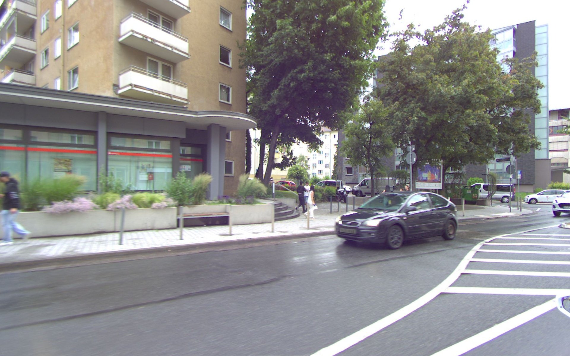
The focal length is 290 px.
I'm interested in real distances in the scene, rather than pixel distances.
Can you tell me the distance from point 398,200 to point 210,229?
623 cm

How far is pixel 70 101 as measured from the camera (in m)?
11.5

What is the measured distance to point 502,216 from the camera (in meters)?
15.4

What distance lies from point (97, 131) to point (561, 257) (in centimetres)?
1555

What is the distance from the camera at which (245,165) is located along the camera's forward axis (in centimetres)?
2599

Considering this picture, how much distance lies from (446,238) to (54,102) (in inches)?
589

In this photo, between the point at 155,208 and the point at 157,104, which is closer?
the point at 155,208

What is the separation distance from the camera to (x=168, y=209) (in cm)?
1024

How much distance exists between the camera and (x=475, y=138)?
23225mm

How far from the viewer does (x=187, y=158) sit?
655 inches

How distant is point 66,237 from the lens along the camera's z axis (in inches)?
324

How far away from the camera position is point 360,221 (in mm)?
7899

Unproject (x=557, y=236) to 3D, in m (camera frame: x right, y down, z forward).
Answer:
(7.92, 1.59, 8.56)

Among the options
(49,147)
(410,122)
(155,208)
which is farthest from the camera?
(410,122)

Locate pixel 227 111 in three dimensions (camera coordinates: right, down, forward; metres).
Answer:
(-2.84, -3.13, 13.83)

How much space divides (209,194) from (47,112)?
7.34 m

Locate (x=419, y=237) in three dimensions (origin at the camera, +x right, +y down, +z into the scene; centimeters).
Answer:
(409, 170, 906)

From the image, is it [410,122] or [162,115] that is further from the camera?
[410,122]

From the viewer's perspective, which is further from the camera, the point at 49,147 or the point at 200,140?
the point at 200,140

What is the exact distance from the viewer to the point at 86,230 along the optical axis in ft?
29.5

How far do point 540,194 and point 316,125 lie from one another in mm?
23677

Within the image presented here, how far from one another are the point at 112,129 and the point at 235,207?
673 cm

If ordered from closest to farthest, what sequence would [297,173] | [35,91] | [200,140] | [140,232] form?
[140,232], [35,91], [200,140], [297,173]
